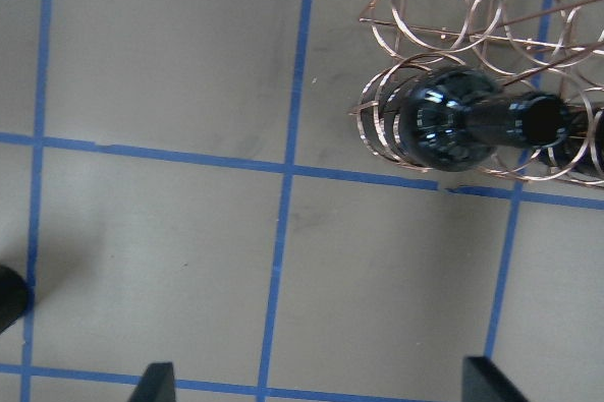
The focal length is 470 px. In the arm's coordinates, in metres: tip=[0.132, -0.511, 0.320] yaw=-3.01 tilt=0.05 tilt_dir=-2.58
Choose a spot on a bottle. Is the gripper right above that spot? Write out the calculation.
Bottle: at (446, 117)
Spot straight below the gripper: (279, 231)
Offset right in the picture ≈ 0.100 m
Offset up in the picture ≈ 0.096 m
Picture right, in the arm's axes = (cos(yaw), sin(yaw)) = (cos(-3.01), sin(-3.01)) = (-0.991, -0.131)
Picture up, in the arm's axes = (-sin(yaw), cos(yaw)) = (0.131, -0.991)
Move = offset right * picture right + offset up * picture up = 0.100 * (-0.991, -0.131) + 0.096 * (0.131, -0.991) = (-0.087, -0.108) m
New position = tip + move = (0.132, -0.511) + (-0.087, -0.108) = (0.045, -0.619) m
Distance to move = sqrt((-0.087)^2 + (-0.108)^2) = 0.139 m
Lined up (within 0.02 m)? 0.139 >= 0.02, so no
